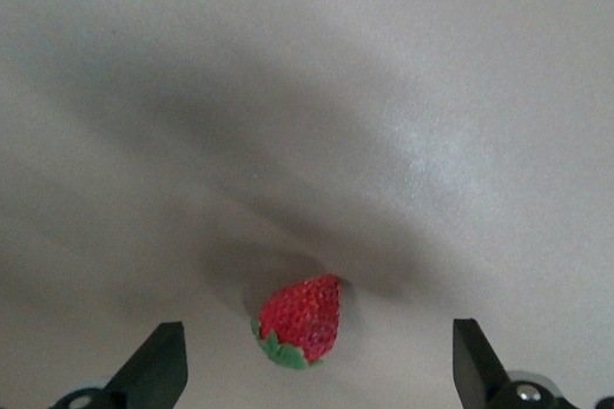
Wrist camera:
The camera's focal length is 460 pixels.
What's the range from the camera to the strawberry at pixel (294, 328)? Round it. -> 16cm from the camera.
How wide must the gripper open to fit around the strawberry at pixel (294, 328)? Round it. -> It measures about 3cm.
